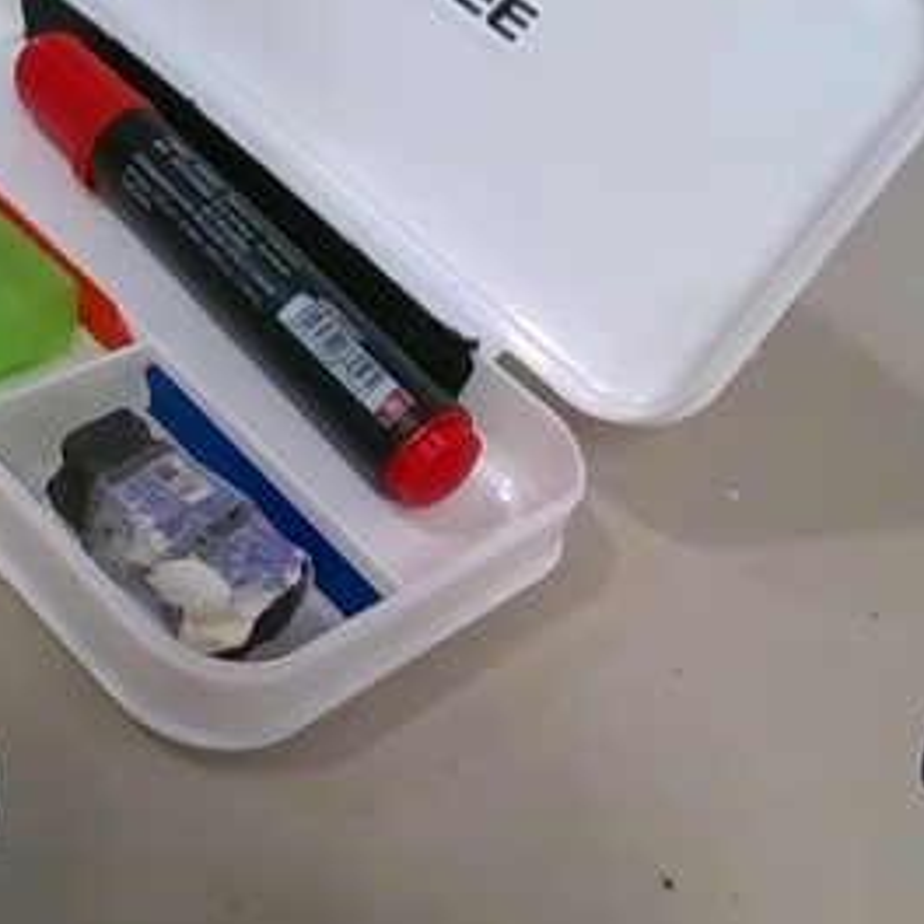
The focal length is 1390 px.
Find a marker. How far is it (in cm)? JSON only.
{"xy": [411, 439], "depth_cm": 22.9}
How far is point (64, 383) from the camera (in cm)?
22.2
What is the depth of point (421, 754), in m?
0.211
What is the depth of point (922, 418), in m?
0.283
